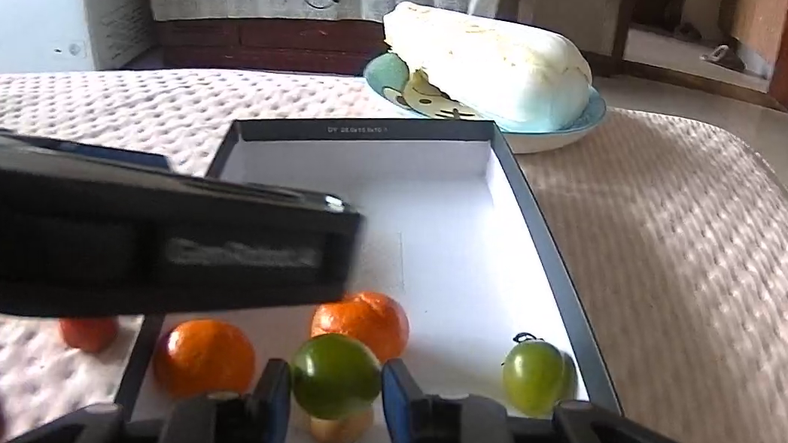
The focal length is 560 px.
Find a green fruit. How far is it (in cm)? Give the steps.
Location: (333, 371)
Endpoints: (336, 334), (336, 419)
Size in the image = 419 − 334 = 85 px
True size ≈ 2.2 cm
Depth = focal length × true size / size in the image = 560 × 2.2 / 85 = 14.5 cm
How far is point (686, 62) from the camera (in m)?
2.219
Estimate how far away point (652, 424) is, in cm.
20.8
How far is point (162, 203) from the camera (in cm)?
8.4
